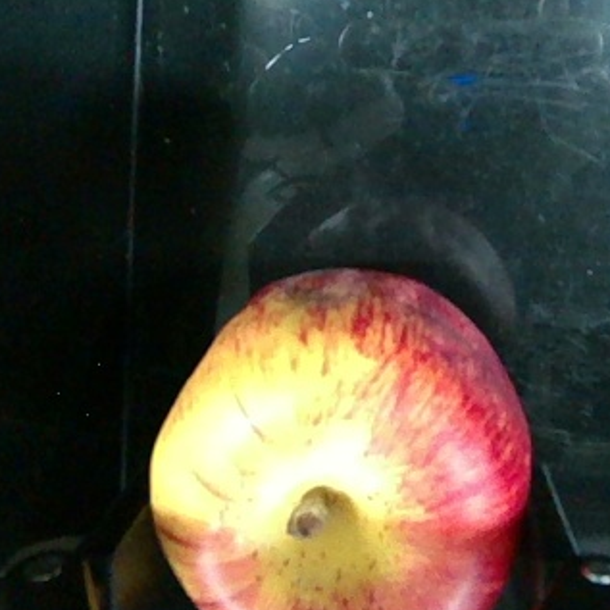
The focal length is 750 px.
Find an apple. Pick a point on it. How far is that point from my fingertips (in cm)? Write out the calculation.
Where the fingertips would meet: at (344, 525), depth ≈ 16.4 cm
Apple: at (339, 464), depth ≈ 12.1 cm
Forward = object depth - fingertip depth = 12.1 - 16.4 = -4.3 cm
Right of the fingertips ≈ 0.2 cm
Down from the fingertips ≈ -2.6 cm
Distance = √(forward² + right² + down²) = √((-4.3)² + 0.2² + (-2.6)²) = 5.0 cm
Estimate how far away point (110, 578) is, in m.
0.116
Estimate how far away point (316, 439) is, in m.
0.120
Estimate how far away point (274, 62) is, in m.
0.168
